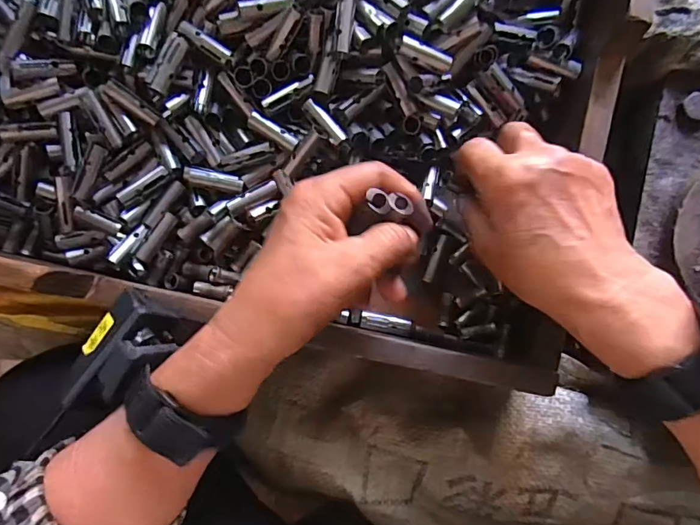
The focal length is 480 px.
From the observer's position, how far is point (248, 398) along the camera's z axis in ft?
0.84

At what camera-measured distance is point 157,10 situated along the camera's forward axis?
1.022 ft

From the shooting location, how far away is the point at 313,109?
0.32m

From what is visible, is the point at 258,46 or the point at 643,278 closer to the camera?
the point at 643,278

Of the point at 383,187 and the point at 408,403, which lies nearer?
the point at 383,187

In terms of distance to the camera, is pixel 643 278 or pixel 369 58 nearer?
pixel 643 278

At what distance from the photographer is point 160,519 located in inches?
9.87

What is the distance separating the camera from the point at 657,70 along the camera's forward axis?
1.128 ft

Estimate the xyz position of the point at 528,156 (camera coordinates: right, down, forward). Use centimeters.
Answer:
(9.6, -5.7, 26.7)

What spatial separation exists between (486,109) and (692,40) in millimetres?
133

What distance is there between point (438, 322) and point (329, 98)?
174mm

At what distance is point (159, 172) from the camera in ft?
1.06

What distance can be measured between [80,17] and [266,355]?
249 millimetres

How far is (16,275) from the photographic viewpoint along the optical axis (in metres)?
0.27

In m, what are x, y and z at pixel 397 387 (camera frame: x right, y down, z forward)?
(0.036, 0.094, 0.359)

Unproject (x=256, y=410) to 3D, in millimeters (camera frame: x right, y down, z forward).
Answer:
(-67, 107, 339)

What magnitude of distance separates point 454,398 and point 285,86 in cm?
25.2

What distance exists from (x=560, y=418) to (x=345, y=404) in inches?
6.01

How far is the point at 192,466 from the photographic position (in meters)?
0.26

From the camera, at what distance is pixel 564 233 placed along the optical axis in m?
0.26

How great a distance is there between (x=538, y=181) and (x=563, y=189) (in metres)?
0.01
